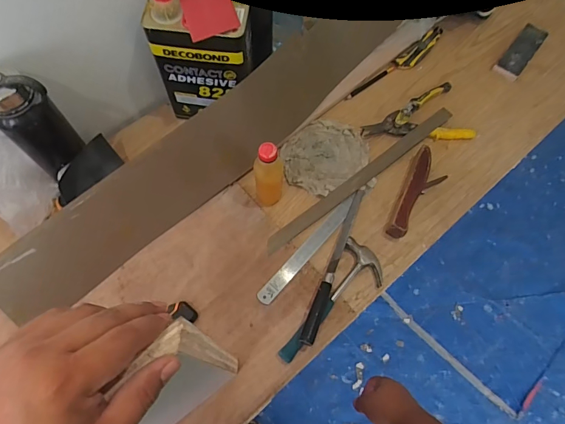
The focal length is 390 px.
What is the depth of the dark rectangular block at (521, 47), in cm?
93.8
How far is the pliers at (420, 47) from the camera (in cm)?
93.2
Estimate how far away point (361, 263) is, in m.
0.673
